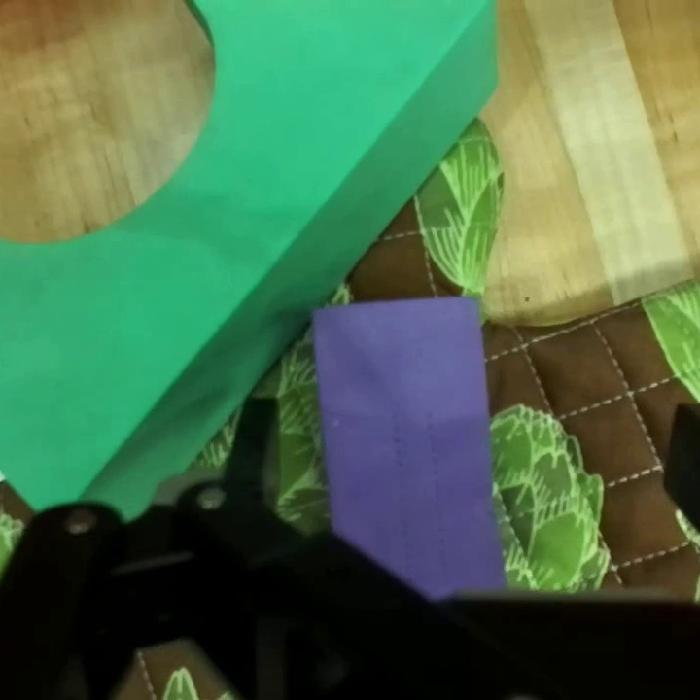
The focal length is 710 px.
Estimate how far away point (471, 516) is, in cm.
15.7
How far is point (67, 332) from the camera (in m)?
0.164
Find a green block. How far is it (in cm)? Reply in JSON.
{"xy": [87, 343], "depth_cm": 16.3}
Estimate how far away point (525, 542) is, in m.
0.194
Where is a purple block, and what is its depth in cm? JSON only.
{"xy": [399, 348], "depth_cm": 15.8}
